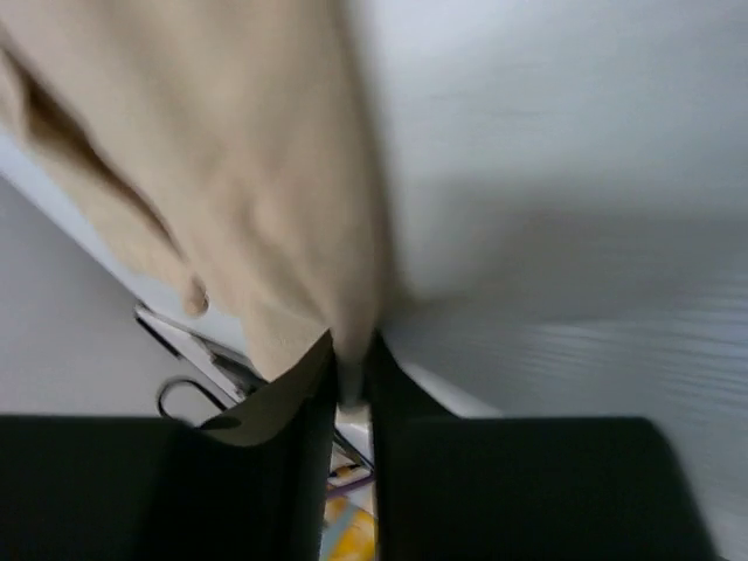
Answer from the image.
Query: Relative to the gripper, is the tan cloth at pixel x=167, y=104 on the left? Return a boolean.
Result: true
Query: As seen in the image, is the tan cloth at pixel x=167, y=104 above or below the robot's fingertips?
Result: above
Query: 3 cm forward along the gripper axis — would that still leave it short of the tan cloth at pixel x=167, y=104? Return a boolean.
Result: true
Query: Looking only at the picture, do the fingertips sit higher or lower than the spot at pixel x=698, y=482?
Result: higher
